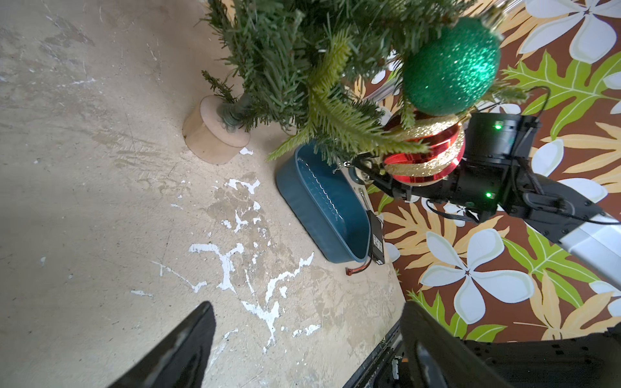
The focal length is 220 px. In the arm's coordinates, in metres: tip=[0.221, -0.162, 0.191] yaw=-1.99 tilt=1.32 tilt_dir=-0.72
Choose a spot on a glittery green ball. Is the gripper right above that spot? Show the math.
Glittery green ball: at (450, 67)
Spot straight below the gripper: (146, 352)
Gap right in the picture ≈ 0.020 m
Gap up in the picture ≈ 0.122 m
Picture right, in the arm's axes = (cos(yaw), sin(yaw)) = (cos(-1.99), sin(-1.99)) = (-0.407, -0.913)
Picture up, in the arm's axes = (-sin(yaw), cos(yaw)) = (0.913, -0.407)
Move = gap right × picture right + gap up × picture up = 0.020 × (-0.407, -0.913) + 0.122 × (0.913, -0.407) = (0.103, -0.068) m
New position = tip + move = (0.221, -0.162) + (0.103, -0.068) = (0.324, -0.230) m
Length of the move = √(0.103² + (-0.068)²) = 0.123 m
Lined up (within 0.02 m)? 0.123 ≥ 0.02, so no
